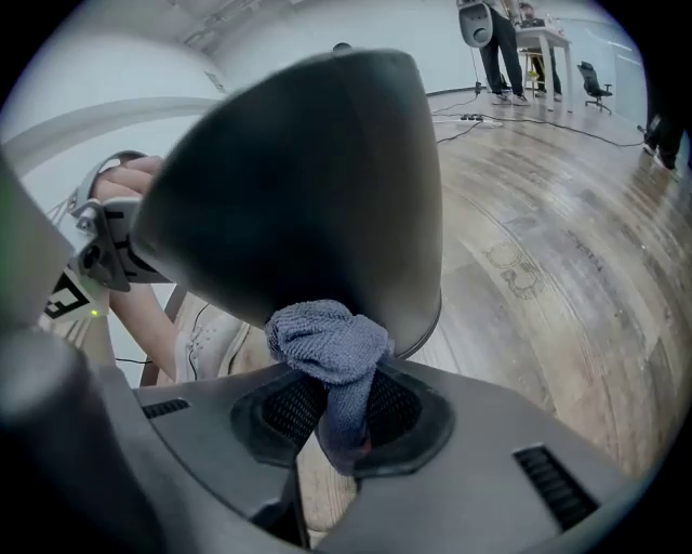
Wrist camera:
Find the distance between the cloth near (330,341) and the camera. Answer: Depth: 7.8 centimetres.
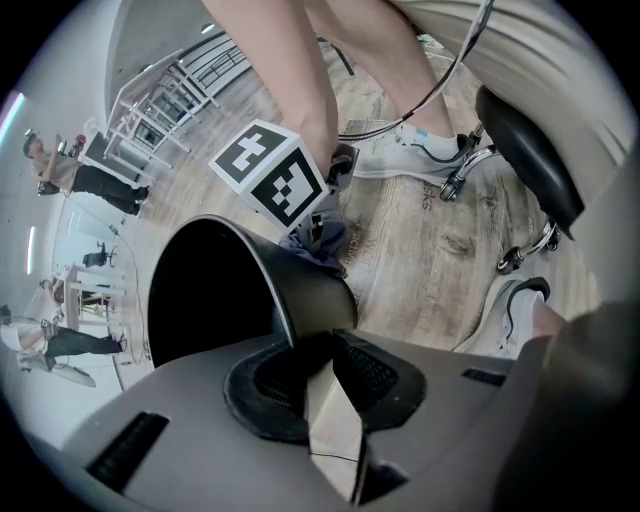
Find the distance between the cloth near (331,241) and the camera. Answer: Depth: 29.6 centimetres.
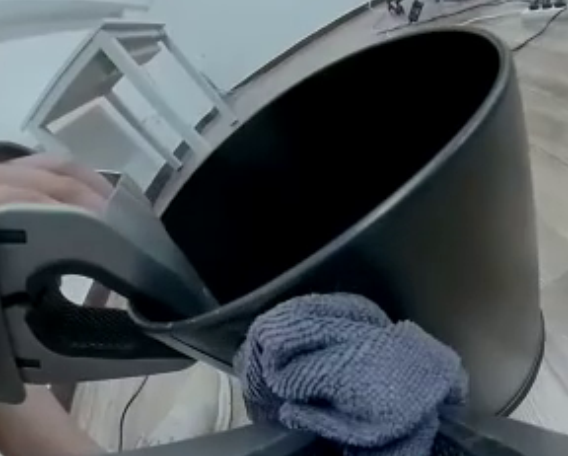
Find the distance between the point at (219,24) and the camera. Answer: Depth: 303.3 centimetres.
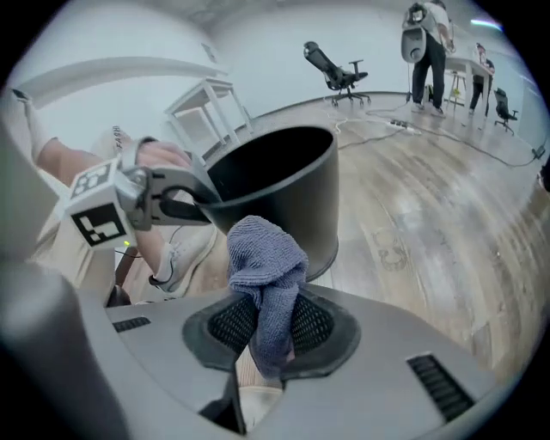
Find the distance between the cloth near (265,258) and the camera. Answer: Depth: 8.2 centimetres.
